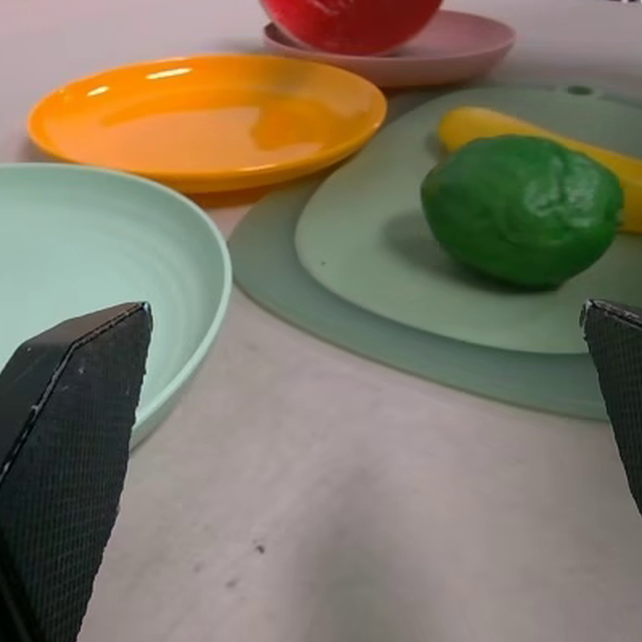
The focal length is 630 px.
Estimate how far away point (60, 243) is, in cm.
25.3
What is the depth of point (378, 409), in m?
0.19
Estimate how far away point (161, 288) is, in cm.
22.7
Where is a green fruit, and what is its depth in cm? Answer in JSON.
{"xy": [520, 208], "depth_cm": 20.8}
